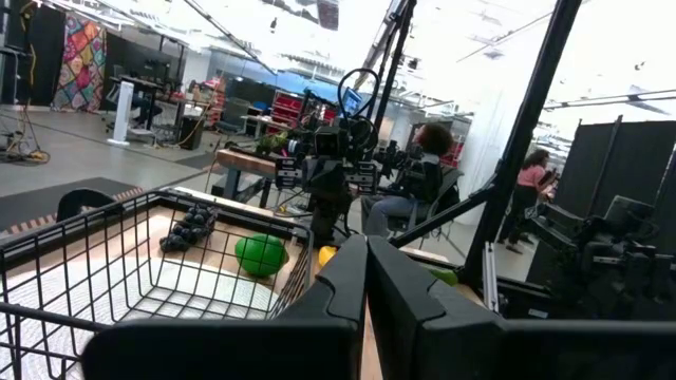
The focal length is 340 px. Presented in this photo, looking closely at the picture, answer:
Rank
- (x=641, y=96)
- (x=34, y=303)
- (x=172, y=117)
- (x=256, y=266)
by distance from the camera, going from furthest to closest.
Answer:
(x=172, y=117), (x=641, y=96), (x=256, y=266), (x=34, y=303)

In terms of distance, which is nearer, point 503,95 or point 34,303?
point 34,303

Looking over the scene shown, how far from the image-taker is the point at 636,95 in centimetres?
369.1

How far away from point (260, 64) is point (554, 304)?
541.3cm

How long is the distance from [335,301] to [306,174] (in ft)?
1.891

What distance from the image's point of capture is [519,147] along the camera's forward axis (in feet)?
2.373

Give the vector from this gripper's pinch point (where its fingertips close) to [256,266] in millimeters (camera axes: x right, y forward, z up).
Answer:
(-145, 441, -100)

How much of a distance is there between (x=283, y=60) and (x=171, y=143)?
2.179m

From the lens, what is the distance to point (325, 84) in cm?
535.0

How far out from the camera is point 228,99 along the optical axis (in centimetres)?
549.7

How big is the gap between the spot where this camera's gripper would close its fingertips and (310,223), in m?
0.713

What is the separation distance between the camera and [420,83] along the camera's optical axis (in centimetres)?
511.2

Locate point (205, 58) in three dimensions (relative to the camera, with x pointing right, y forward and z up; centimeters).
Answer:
(-216.0, 545.1, 215.3)

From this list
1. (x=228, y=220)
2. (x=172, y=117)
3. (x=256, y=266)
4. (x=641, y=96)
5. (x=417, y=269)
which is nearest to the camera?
(x=417, y=269)

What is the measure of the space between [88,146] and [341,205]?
15.379ft

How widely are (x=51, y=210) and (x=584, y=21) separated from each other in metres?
5.040

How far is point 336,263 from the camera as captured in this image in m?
0.083

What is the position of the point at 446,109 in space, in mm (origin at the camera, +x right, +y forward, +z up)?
(1619, 5209, 1275)

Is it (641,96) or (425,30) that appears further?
(425,30)

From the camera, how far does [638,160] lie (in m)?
2.374

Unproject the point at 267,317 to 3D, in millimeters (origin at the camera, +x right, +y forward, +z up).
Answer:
(-95, 449, -164)

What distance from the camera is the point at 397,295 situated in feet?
0.231

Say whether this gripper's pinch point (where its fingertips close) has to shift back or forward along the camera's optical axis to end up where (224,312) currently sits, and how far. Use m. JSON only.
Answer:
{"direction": "forward", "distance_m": 0.324}

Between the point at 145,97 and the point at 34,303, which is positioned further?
the point at 145,97

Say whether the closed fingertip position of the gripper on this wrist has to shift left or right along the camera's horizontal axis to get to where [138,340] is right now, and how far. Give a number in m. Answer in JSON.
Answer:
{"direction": "left", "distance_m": 0.030}

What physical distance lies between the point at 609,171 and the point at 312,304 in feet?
10.811

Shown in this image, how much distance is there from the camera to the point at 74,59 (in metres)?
5.066
